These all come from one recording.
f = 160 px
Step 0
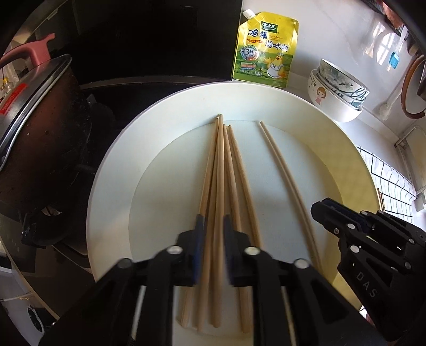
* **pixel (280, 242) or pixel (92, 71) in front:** pixel (280, 242)
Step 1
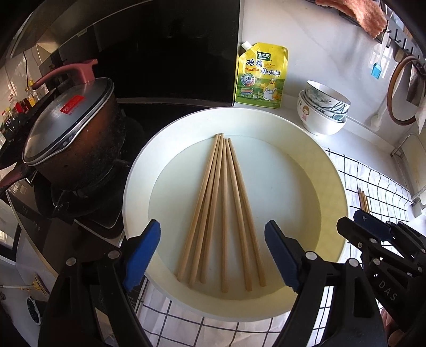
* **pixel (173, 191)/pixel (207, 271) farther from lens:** pixel (173, 191)
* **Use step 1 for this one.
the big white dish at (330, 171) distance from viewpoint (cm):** 20
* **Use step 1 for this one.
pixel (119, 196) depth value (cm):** 23
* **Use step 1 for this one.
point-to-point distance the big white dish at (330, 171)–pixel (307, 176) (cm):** 5
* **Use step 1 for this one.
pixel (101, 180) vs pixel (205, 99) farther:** pixel (205, 99)
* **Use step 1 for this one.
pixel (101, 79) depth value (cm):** 18
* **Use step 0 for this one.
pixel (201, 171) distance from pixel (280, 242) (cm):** 11
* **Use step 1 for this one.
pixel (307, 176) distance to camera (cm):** 25
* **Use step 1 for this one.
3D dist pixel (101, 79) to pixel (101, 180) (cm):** 17
